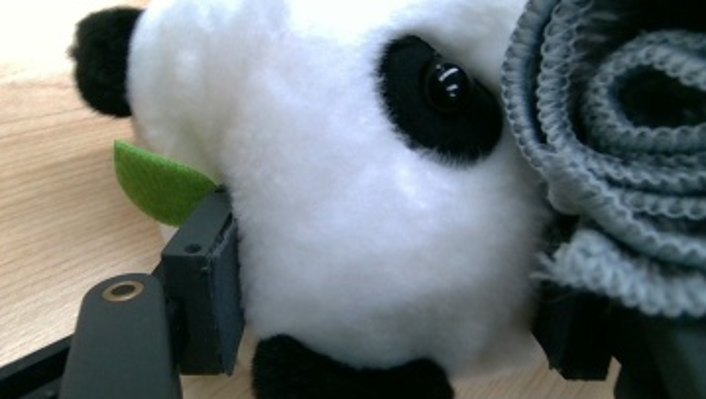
Measure how far the point at (325, 246) and the point at (518, 272) are from each other. Report lengths in inches. 1.3
Of the point at (65, 248) and the point at (307, 79), which one is farther from the camera? point at (65, 248)
Say which is more distant from the camera: the point at (325, 246) or the point at (36, 280). point at (36, 280)
Find out if the point at (604, 209) is farther than 4 inches from the camera No
Depth of the point at (16, 136) from the viewer in inches? 5.5
the depth at the point at (518, 272) in inches? 3.0
Give an estimate of the distance between the point at (16, 136) and the point at (307, 79). Report lengths in inches. 4.7
Estimate, in the real 3D scene, the distance from the point at (604, 209) to the point at (65, 248). Report lengths in inches. 5.6
